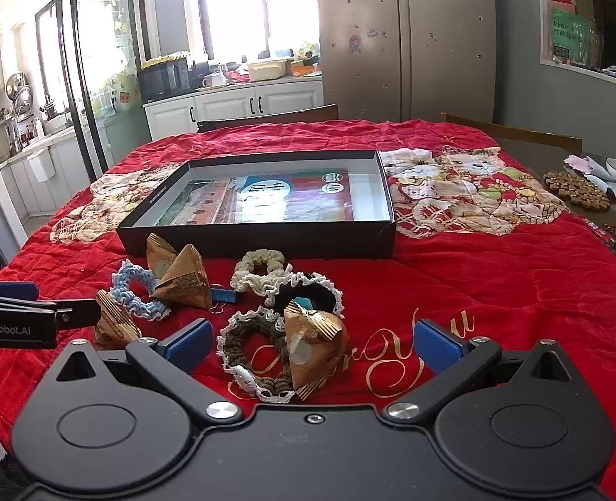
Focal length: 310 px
Which sits in front relative to the camera, pixel (195,125) or pixel (420,89)? Answer in a sentence. Pixel (420,89) is closer.
How far does pixel (70,133) sit from pixel (535,257)? Answer in a sentence. The distance is about 2.89 m.
Estimate the distance from the camera to pixel (120,51). Answer in a sentence. Pixel (120,51) sits about 1.66 m away.
How far is pixel (195,125) located from pixel (120,51)? Tell me briefly. Around 0.94 m, point to point.
Give me the range from the camera to pixel (518,176). Tell me briefly. 0.43 m from the camera.
Does pixel (70,133) or pixel (535,257) sit farther from the camera? Tell me briefly. Looks like pixel (70,133).
Looking at this photo, what's the depth of pixel (212,272)? Tell me briefly. Roughly 0.31 m.
